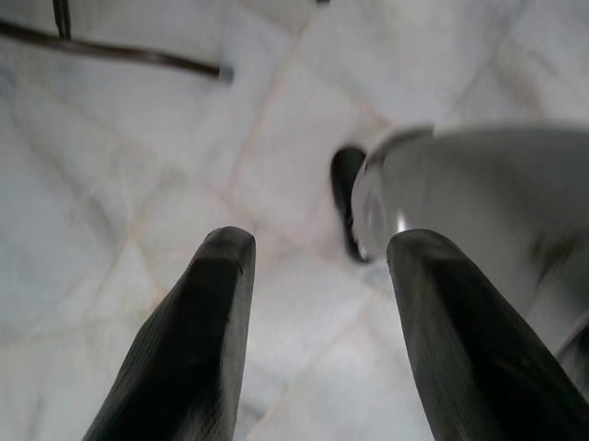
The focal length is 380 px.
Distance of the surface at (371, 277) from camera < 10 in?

nope

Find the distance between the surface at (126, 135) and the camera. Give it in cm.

63.3 cm or so.

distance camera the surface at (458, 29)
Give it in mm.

Looks like 600 mm.

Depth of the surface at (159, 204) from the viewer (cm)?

About 64.1 cm.

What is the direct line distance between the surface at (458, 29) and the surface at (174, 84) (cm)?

Best guess: 47.4 cm.

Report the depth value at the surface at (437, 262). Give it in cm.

Roughly 7.6 cm from the viewpoint.

